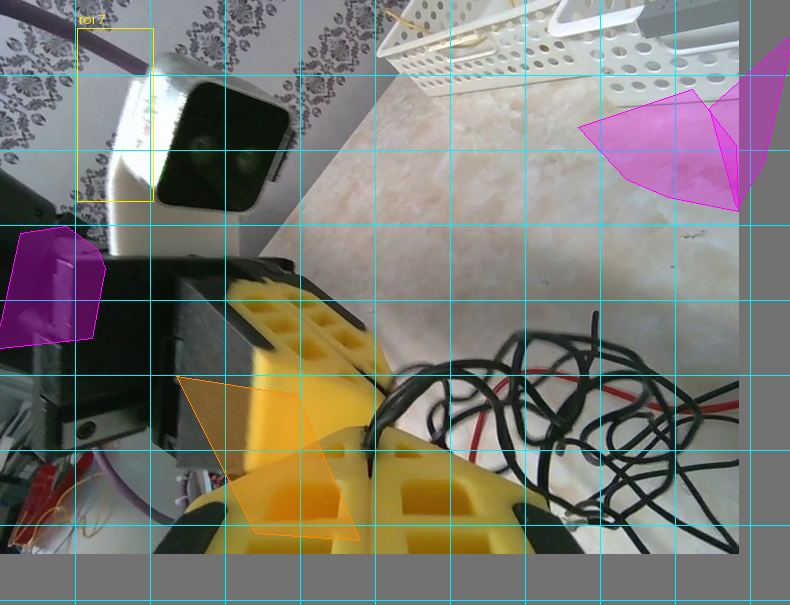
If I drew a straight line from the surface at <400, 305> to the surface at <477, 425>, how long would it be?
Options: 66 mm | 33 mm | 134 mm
134 mm
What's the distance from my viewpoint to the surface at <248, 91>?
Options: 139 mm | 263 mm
139 mm
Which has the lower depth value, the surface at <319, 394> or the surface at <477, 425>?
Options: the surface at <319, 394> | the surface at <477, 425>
the surface at <319, 394>
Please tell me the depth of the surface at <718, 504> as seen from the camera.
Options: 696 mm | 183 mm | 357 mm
183 mm
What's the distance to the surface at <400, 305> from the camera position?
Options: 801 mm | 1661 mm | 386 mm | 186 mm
386 mm
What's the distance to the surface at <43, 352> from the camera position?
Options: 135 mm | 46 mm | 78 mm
135 mm
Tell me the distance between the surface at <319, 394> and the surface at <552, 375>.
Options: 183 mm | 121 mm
183 mm
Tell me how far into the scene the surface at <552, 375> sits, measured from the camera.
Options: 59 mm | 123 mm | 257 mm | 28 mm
257 mm
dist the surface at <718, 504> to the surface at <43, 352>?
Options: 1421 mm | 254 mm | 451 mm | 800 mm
254 mm
